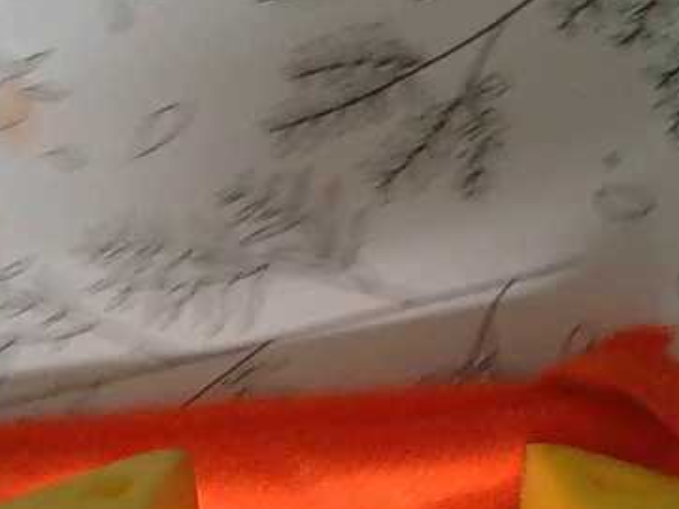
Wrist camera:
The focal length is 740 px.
Q: Which is more close to camera, pixel (127, 466) or pixel (440, 302)? Tell me briefly.
A: Pixel (127, 466), by the look of it.
Q: Along the viewing direction, how far away is the worktop seen at (308, 34)? Tell me briefly.
A: Around 105 millimetres.
Q: Need depth of pixel (421, 411) from the camera. Tell me briefly.
A: Somewhere near 109 millimetres.
Q: I'd like the distance from the camera to pixel (114, 408). Tell me briefly.
A: Depth: 127 millimetres.
Q: how far between pixel (114, 408) and the worktop seen at (308, 34)
Tell me briefly.
A: 71 millimetres or so.
